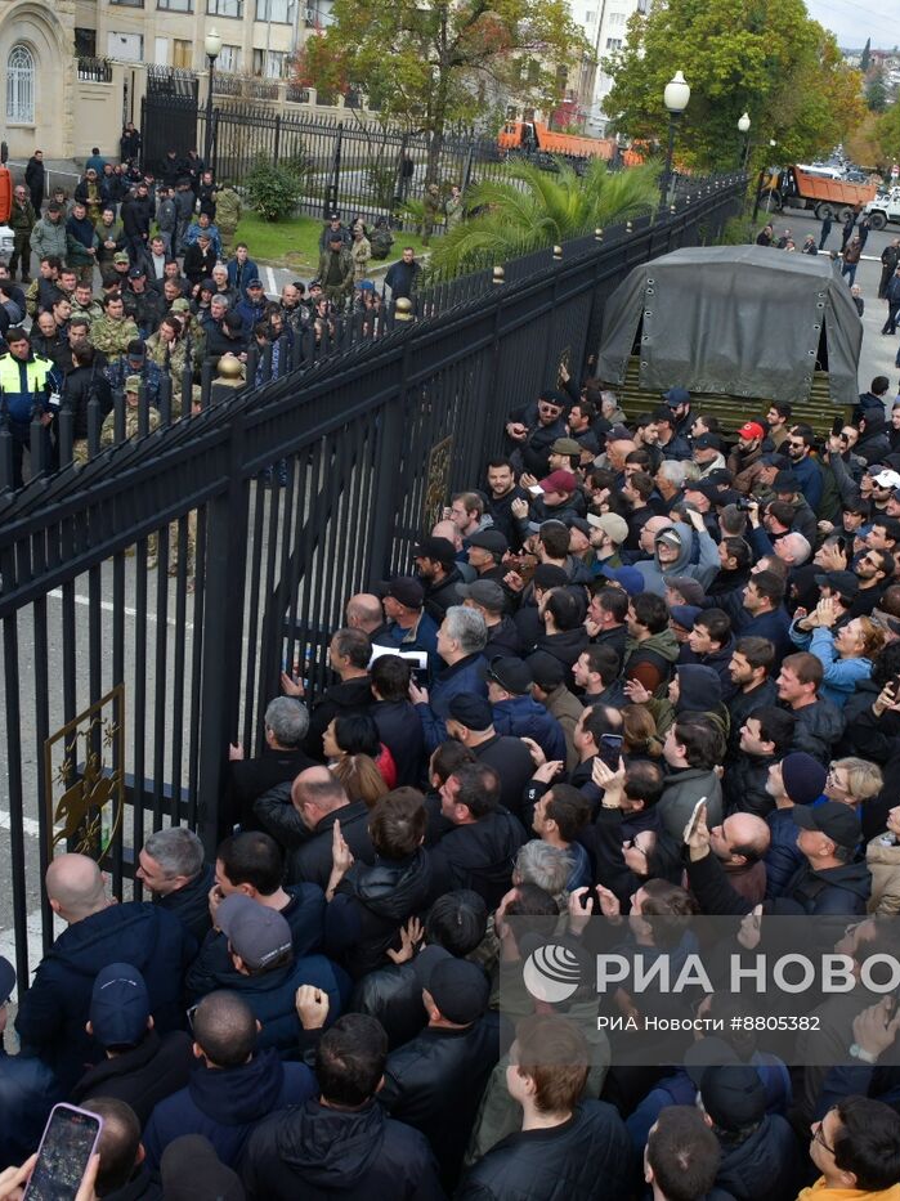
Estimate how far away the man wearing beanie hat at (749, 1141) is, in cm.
346.9
